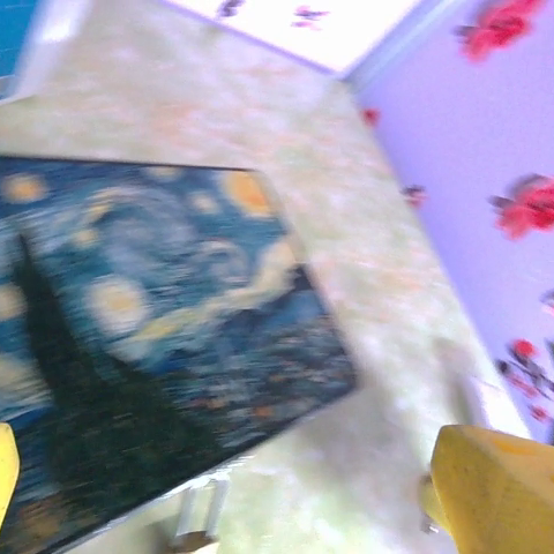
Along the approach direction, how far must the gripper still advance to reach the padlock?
3 inches.

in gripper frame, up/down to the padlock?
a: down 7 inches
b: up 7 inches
a: down 7 inches

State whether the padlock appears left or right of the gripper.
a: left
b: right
a: left

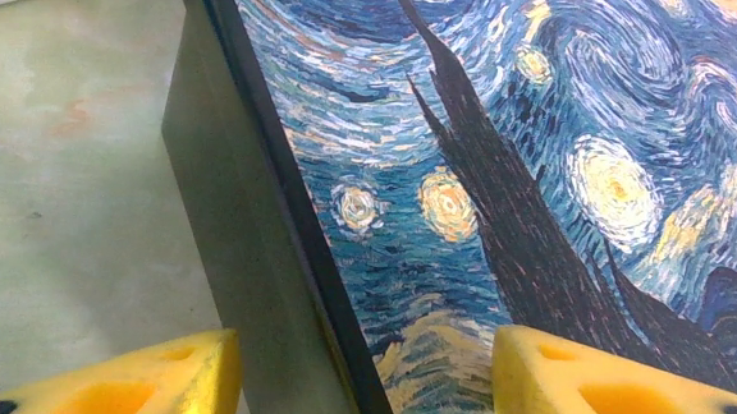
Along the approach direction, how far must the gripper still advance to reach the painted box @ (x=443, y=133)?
1 inch.

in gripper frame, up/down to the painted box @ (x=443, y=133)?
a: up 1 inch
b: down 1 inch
a: up 1 inch

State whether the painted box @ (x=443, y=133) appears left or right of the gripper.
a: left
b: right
b: right

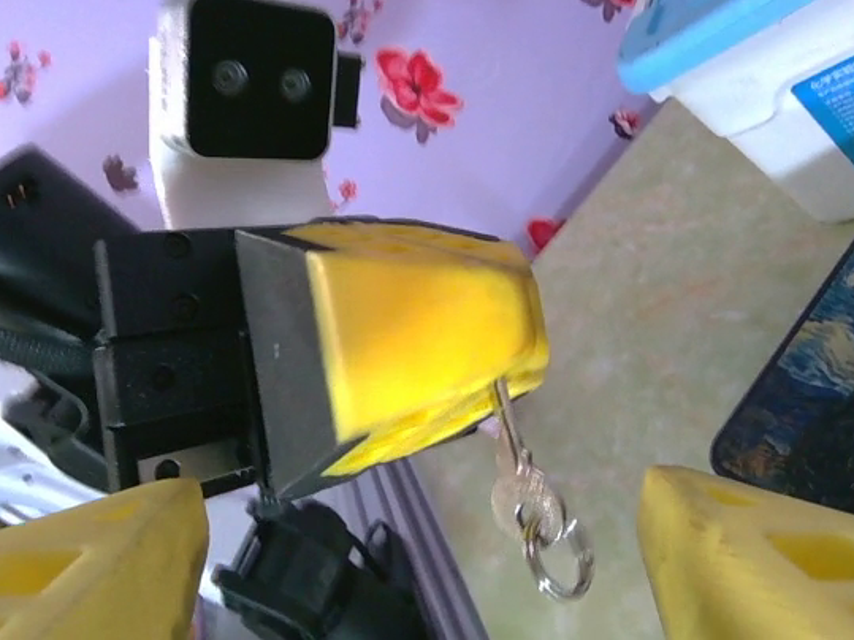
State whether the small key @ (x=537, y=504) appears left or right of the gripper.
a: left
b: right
b: right

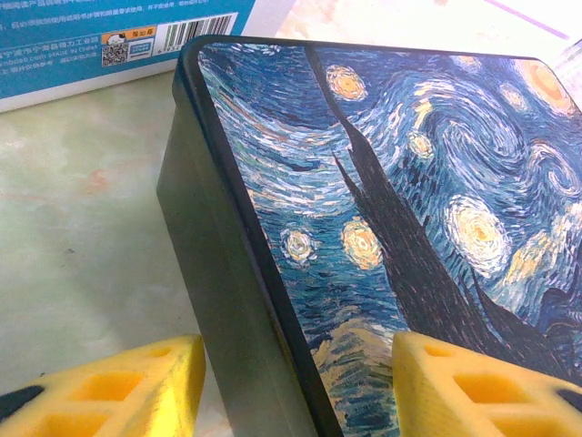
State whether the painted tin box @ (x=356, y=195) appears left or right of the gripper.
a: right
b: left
a: right

